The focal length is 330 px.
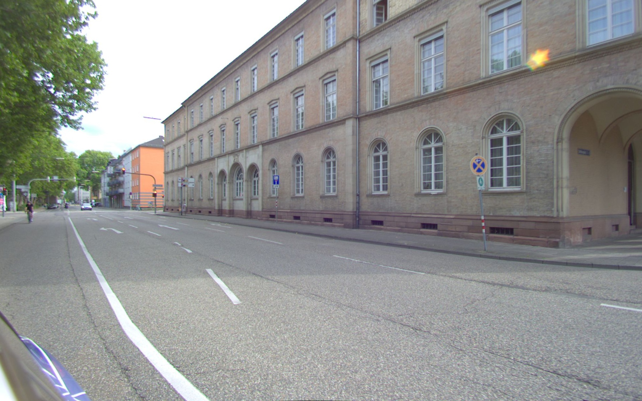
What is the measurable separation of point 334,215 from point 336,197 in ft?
3.15

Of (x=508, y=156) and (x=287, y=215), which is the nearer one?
(x=508, y=156)

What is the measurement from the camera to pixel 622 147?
14.1 m

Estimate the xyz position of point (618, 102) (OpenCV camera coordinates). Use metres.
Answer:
(10.63, -3.32, 11.73)

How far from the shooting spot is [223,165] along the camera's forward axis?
32.1 meters

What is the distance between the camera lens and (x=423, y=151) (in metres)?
15.1

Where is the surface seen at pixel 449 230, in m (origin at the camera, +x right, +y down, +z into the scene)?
(5.48, 1.24, 13.70)

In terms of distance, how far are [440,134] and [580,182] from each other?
17.0ft

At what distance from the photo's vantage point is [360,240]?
534 inches

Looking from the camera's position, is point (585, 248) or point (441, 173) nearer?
point (585, 248)

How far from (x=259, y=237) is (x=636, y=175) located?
1820cm

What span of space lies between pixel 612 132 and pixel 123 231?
75.8ft

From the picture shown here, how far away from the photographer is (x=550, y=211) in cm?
1094

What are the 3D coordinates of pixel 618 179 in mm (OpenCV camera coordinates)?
(12402, -800, 13704)

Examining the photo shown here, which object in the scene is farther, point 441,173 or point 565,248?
point 441,173

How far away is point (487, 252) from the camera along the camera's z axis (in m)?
10.1

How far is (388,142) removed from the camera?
644 inches

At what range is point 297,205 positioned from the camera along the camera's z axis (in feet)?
72.8

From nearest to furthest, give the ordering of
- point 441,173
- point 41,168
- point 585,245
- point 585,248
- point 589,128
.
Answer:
point 585,248
point 585,245
point 589,128
point 441,173
point 41,168

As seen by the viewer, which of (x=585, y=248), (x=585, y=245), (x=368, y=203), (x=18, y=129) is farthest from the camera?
(x=18, y=129)

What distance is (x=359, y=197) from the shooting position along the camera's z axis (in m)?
17.9

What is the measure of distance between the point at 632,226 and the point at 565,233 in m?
7.00

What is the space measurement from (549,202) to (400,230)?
609 centimetres
